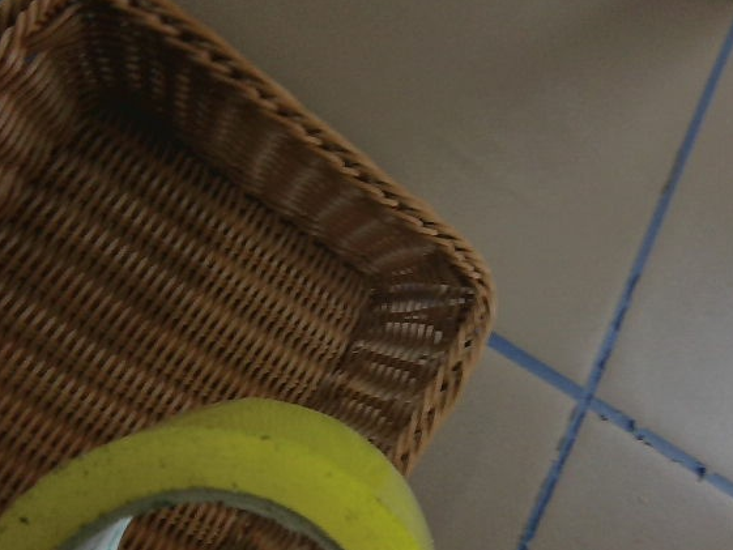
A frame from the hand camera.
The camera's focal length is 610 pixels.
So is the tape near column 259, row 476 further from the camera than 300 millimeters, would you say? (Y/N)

N

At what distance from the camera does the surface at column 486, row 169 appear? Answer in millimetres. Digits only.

384

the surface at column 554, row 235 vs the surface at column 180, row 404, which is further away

surface at column 554, row 235

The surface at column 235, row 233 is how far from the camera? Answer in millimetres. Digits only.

316

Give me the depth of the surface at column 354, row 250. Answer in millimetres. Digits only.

324

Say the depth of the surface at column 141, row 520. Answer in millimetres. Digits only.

292

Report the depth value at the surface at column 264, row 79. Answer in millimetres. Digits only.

268

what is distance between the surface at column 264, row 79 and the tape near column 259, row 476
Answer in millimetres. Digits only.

184

